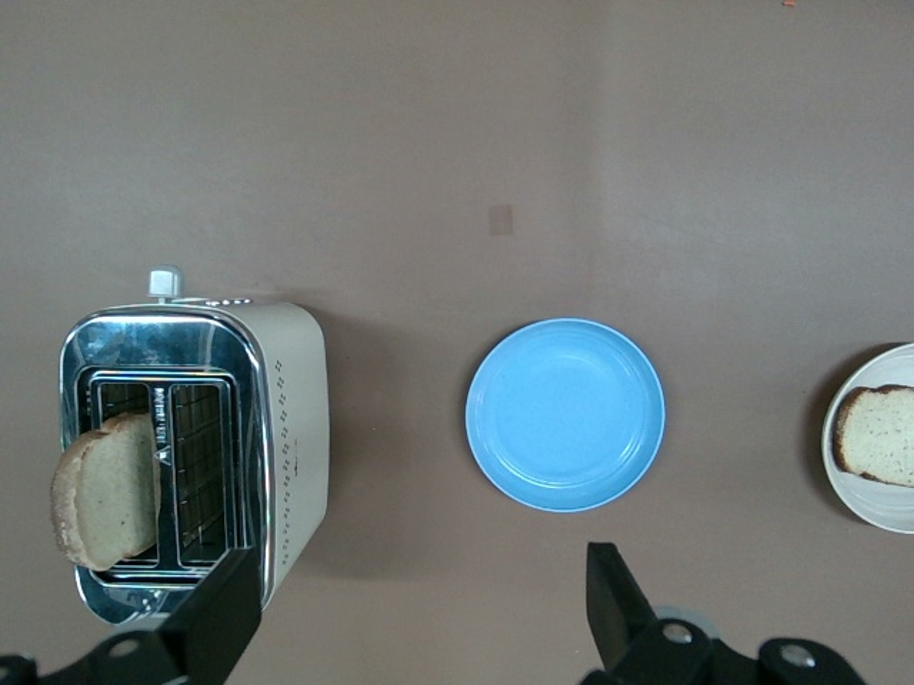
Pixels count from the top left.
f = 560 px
(1) which one's actually smaller, the bread slice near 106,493 or the blue plate near 566,414?
Solution: bread slice
(2) Going by the photo, to move the toaster to where the blue plate near 566,414 is, would you go right or left?
Solution: right
(3) To bring the bread slice to the blue plate near 566,414, should the robot move it toward the left or the right side of the image?
Solution: right
